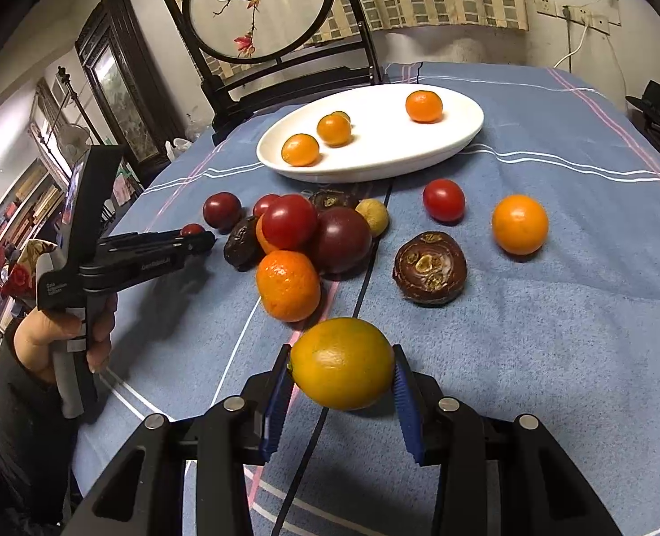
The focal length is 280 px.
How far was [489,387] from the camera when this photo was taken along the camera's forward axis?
4.22 inches

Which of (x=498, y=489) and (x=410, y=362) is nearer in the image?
(x=498, y=489)

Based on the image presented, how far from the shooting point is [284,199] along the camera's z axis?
0.495 feet

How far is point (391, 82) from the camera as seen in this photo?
0.446 m

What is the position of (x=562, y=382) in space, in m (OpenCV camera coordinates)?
(0.115, 0.055, 0.091)

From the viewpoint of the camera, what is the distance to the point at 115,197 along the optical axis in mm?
1607

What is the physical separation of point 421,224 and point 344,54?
1110mm

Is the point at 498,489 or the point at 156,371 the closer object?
the point at 498,489

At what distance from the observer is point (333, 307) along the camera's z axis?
168 mm

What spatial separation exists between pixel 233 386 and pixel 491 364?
146 mm

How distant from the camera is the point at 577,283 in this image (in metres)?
0.117

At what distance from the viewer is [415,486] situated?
9.0cm

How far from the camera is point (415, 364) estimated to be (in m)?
0.129

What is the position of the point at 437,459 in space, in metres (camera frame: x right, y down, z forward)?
(0.029, 0.052, 0.058)

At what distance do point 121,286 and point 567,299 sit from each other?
0.279m

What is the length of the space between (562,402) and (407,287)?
0.106 metres

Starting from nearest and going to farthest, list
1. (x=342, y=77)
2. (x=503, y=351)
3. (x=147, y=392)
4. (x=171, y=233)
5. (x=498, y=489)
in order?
(x=498, y=489) → (x=503, y=351) → (x=147, y=392) → (x=171, y=233) → (x=342, y=77)

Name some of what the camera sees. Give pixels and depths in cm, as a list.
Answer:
- yellow-orange citrus (341,362): 9.2 cm
